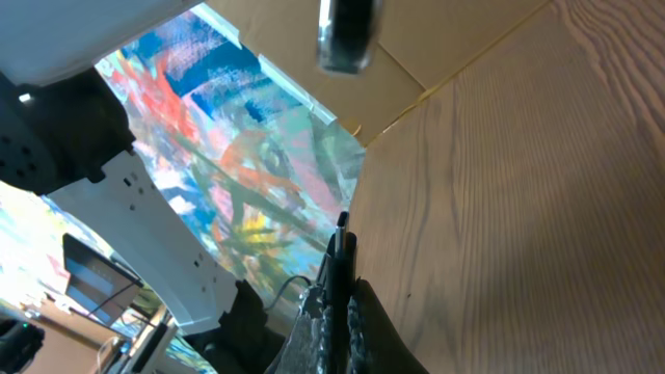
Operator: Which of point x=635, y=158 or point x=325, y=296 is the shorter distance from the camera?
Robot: point x=325, y=296
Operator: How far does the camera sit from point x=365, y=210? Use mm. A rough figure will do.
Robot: 627 millimeters
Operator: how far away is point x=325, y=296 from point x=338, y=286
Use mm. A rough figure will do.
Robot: 4 millimeters
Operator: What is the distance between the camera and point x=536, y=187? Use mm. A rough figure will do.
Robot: 336 millimeters
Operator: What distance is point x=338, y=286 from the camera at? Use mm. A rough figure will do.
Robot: 86 millimeters
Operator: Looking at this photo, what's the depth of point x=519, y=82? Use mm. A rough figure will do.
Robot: 477 millimeters
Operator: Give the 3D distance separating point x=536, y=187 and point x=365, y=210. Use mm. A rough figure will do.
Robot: 327 millimeters
